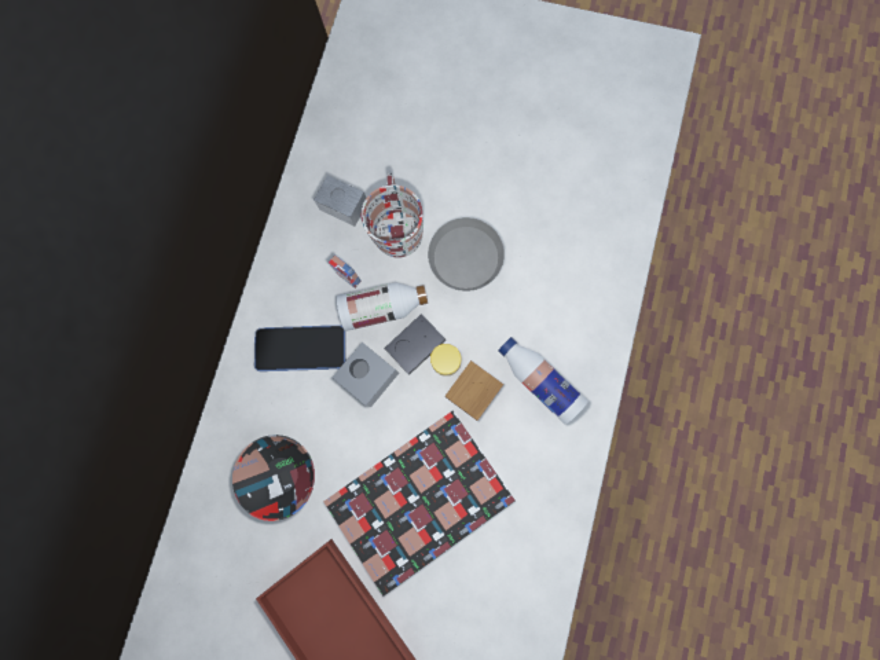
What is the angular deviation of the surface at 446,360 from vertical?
90 deg
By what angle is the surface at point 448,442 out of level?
0 deg
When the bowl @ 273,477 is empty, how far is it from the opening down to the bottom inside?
1.3 inches
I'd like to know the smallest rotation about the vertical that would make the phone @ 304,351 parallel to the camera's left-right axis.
2 deg
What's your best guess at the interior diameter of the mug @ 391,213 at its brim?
3.3 inches
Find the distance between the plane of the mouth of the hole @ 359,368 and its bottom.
1.2 inches
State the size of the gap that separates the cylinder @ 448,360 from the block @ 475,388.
0.3 inches
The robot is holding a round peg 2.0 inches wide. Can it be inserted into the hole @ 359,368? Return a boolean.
False
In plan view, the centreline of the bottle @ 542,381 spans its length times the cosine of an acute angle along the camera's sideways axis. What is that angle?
45 deg
